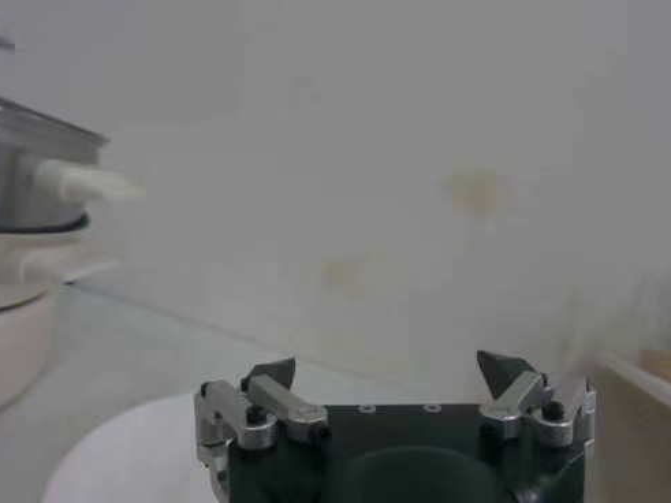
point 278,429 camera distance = 152 millimeters
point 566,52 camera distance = 661 millimeters
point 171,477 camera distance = 338 millimeters
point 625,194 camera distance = 680 millimeters
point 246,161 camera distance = 662 millimeters
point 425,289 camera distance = 686 millimeters
